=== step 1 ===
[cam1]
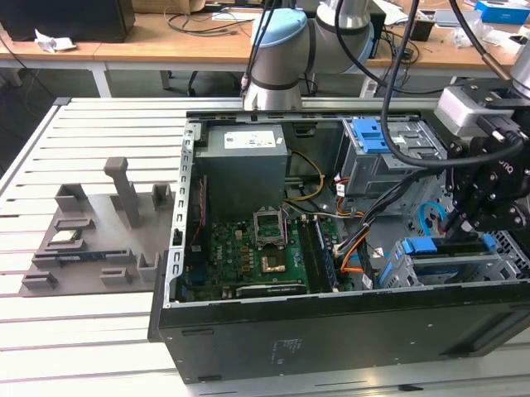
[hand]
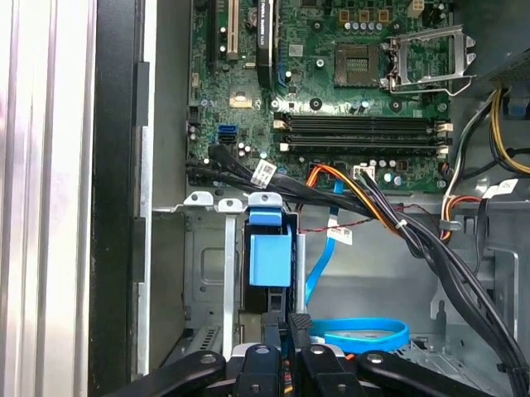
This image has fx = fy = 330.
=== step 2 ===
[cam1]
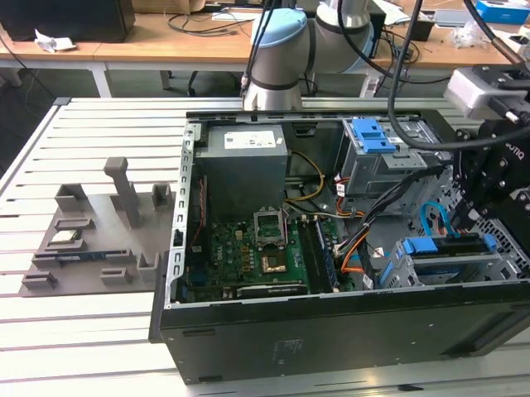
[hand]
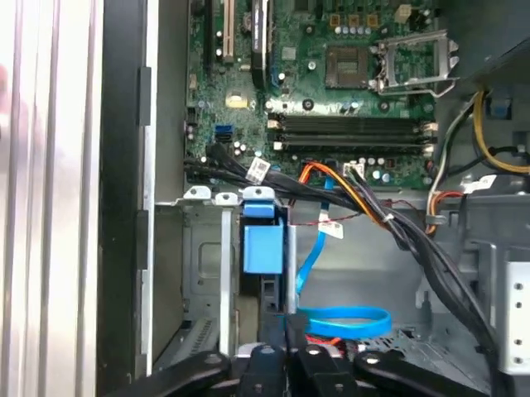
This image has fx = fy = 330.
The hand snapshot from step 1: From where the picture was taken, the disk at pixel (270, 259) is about 0.167 m away.
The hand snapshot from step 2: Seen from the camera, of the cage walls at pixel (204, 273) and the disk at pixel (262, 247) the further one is the cage walls.
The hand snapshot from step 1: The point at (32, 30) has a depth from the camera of 0.337 m.
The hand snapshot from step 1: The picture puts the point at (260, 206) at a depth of 0.168 m.
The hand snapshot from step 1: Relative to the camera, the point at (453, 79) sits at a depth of 0.282 m.
